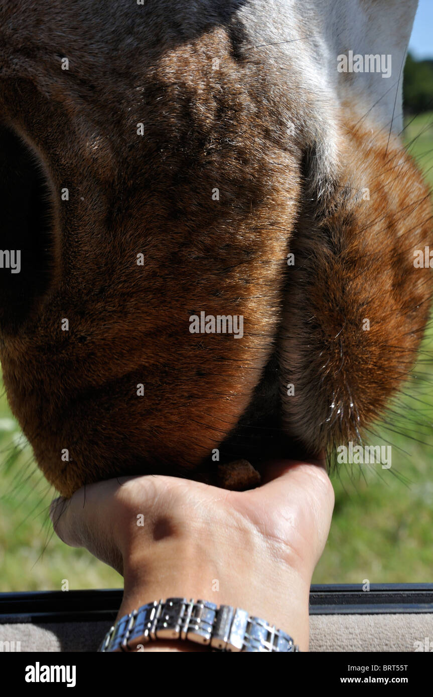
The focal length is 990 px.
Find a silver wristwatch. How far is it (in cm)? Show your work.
Pixel: (196, 627)
Endpoints: (115, 625), (291, 637)
Size in the image = √((291 - 115)² + (637 - 625)²) = 176 px
Actual size ≈ 5.8 cm
Distance = focal length × actual size / size in the image = 990 × 5.8 / 176 = 32.6 cm
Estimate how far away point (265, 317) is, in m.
0.340
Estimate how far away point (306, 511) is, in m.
0.379
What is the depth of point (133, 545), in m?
0.360
